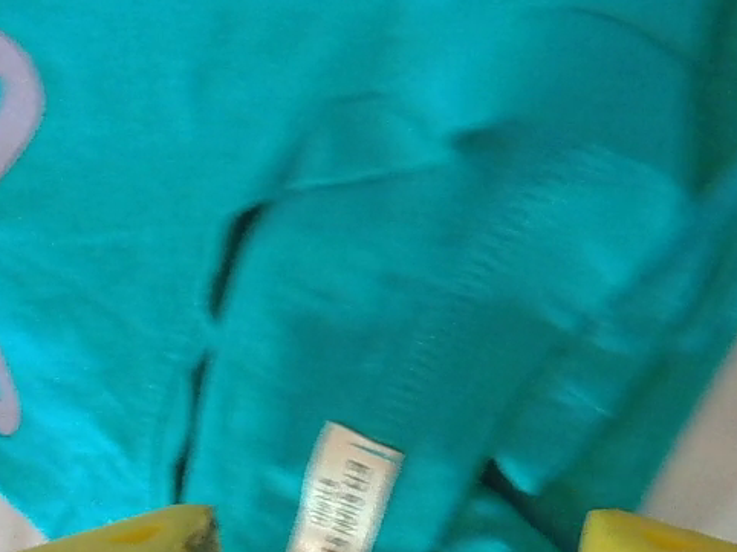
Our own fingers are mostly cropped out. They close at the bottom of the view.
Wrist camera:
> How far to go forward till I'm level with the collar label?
Estimated 1.2 in.
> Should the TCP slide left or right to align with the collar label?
From what I can see, left.
